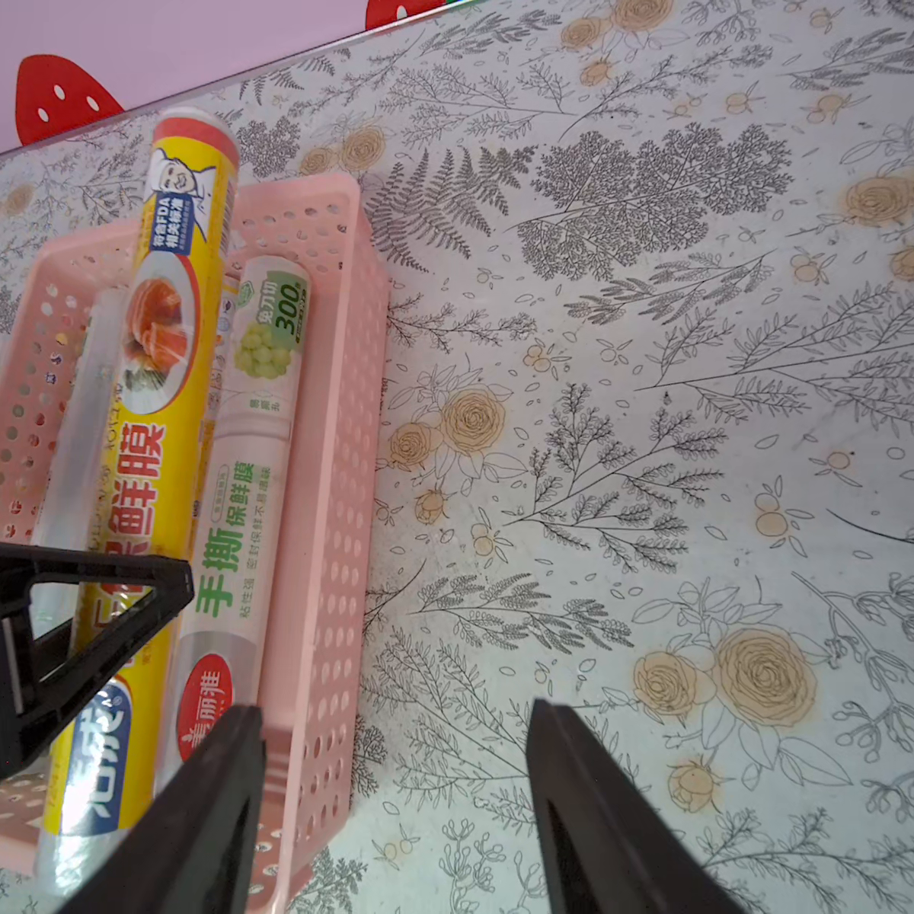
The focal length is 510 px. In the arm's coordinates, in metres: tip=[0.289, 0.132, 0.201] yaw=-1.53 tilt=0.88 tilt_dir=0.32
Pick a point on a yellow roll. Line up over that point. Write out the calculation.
Yellow roll: pixel (158, 397)
Where the gripper would land: (508, 694)
Error right in the image ≈ -0.135 m
Error up in the image ≈ 0.118 m
Image right, in the arm's axes = (cos(yaw), sin(yaw)) = (cos(-1.53), sin(-1.53)) = (0.041, -0.999)
Image up, in the arm's axes = (-sin(yaw), cos(yaw)) = (0.999, 0.041)
Move = error right · image right + error up · image up = -0.135 · (0.041, -0.999) + 0.118 · (0.999, 0.041) = (0.112, 0.140) m
Target = tip + move = (0.289, 0.132) + (0.112, 0.140) = (0.401, 0.272) m
Distance to move = √(0.112² + 0.140²) = 0.179 m
Lined up already (within 0.02 m)? 0.179 ≥ 0.02, so no
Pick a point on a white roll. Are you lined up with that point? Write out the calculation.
White roll: pixel (260, 442)
Where the gripper would land: (508, 694)
Error right in the image ≈ -0.133 m
Error up in the image ≈ 0.129 m
Image right, in the arm's axes = (cos(yaw), sin(yaw)) = (cos(-1.53), sin(-1.53)) = (0.041, -0.999)
Image up, in the arm's axes = (-sin(yaw), cos(yaw)) = (0.999, 0.041)
Move = error right · image right + error up · image up = -0.133 · (0.041, -0.999) + 0.129 · (0.999, 0.041) = (0.123, 0.138) m
Target = tip + move = (0.289, 0.132) + (0.123, 0.138) = (0.412, 0.270) m
Distance to move = √(0.123² + 0.138²) = 0.185 m
Lined up (within 0.02 m)? 0.185 ≥ 0.02, so no
